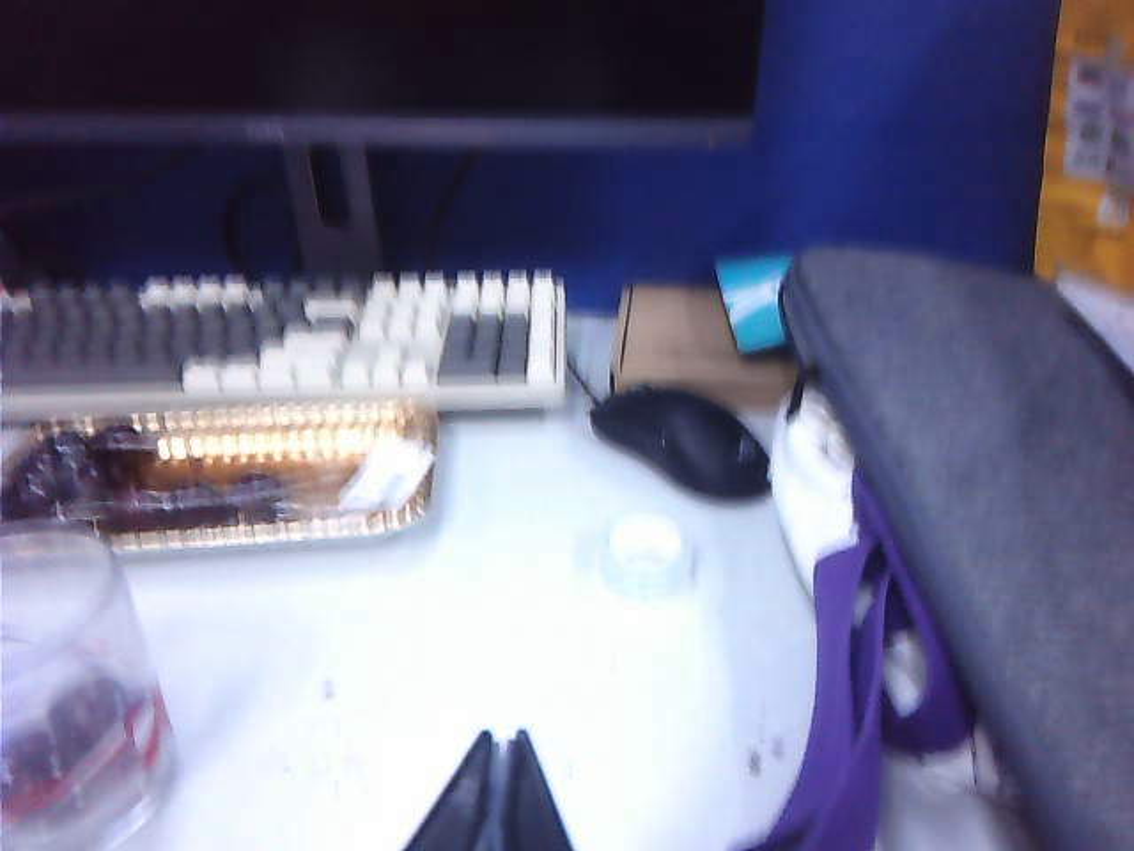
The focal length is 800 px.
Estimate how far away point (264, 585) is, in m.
0.391
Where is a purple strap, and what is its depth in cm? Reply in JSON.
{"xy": [833, 805], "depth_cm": 24.4}
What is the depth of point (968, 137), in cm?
60.7
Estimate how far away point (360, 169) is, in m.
0.612
